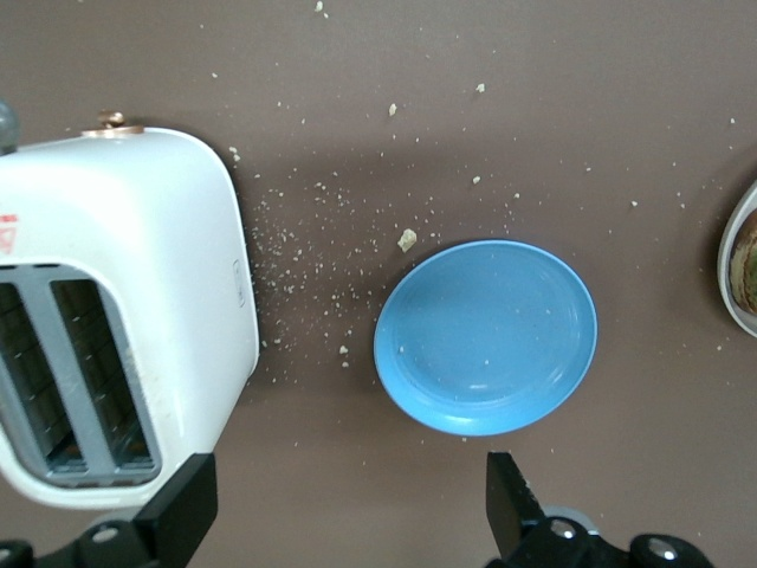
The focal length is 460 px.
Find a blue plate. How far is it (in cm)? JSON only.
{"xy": [485, 343], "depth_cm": 42.9}
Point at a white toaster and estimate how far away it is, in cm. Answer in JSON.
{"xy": [130, 322], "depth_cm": 24.1}
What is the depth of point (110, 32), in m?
0.328
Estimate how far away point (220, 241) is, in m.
0.324
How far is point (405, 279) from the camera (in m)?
0.380
